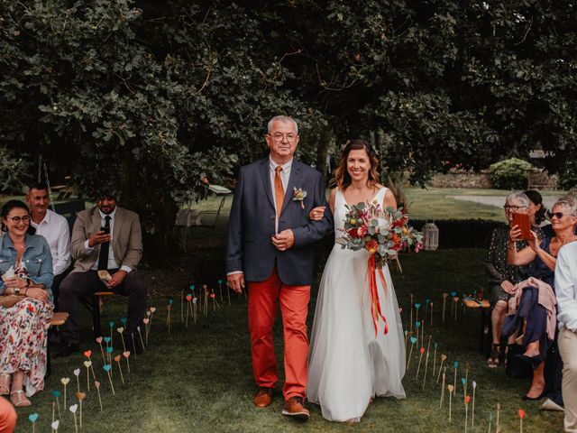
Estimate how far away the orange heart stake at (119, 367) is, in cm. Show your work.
Edge pixels: (118, 354), (122, 383)
Real span ≈ 26.7 cm
Apparent span = √((122 - 118)² + (383 - 354)²) = 29 px
Focal length ≈ 620 px
Depth = focal length × real span / apparent span = 620 × 26.7 / 29 = 570.8 cm
